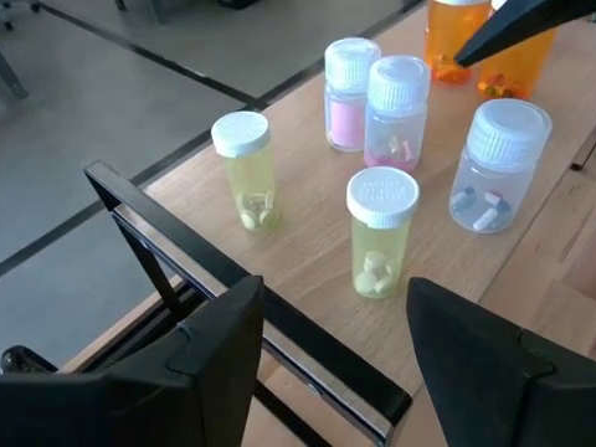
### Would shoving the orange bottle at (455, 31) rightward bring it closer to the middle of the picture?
no

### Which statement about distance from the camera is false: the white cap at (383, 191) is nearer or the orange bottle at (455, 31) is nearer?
the orange bottle is nearer

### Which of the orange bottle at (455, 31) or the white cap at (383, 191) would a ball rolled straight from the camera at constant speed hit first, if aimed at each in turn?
the white cap

